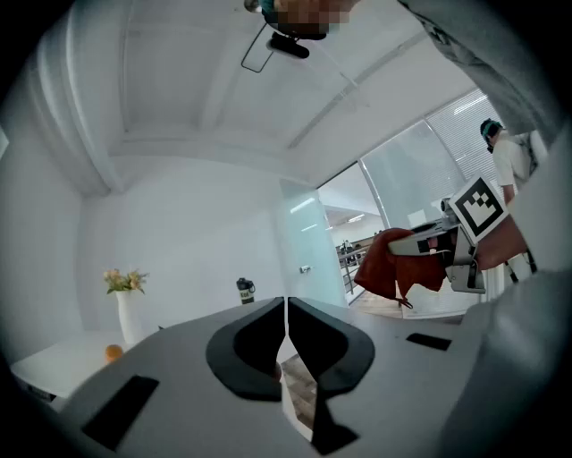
please estimate depth for point (x=321, y=223)
A: 398cm
B: 215cm
C: 736cm
D: 1362cm
B

Please give distance of point (x=321, y=223) from point (x=257, y=208).
A: 65cm
B: 24cm
C: 40cm
D: 107cm
D

farther from camera: point (x=346, y=162) or point (x=189, y=290)?
A: point (x=346, y=162)
B: point (x=189, y=290)
A

Taking point (x=370, y=269) as the closer one, how much farther is point (x=283, y=233)?
A: 148cm
B: 83cm
A

